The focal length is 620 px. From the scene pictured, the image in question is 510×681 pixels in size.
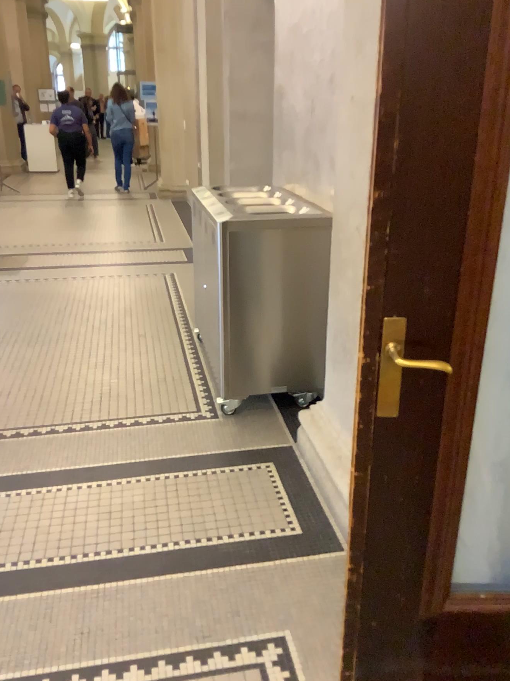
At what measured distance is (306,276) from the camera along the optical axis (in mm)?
2898

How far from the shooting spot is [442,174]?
3.93 ft

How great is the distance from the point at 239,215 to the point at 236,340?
0.59m

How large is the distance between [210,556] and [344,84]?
175 centimetres

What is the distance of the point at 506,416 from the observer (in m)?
1.69

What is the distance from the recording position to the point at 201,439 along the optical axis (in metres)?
2.94

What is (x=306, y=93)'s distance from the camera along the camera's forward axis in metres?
3.20

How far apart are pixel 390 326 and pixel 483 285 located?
0.67 ft

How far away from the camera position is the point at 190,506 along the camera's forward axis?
8.09ft

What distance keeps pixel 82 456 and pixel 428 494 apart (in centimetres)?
178

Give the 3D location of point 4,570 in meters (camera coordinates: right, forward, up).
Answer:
(-0.86, 2.12, -0.78)

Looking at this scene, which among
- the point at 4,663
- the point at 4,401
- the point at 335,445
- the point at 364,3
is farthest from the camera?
the point at 4,401

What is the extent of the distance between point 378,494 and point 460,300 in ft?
1.66

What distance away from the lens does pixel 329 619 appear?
191cm

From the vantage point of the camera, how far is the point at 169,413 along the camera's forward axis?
3171 millimetres

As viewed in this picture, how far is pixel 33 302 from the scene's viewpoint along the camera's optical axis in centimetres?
486

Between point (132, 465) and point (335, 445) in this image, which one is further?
point (132, 465)

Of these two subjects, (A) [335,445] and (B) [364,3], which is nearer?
(B) [364,3]

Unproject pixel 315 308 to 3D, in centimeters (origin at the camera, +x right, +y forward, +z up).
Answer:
(29, 295, 15)

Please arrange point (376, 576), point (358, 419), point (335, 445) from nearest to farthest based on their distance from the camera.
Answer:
point (358, 419), point (376, 576), point (335, 445)

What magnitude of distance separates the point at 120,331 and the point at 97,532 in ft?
7.00

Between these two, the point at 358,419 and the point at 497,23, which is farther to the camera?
the point at 358,419

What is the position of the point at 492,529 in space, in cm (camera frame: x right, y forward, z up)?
(69, 179, -55)
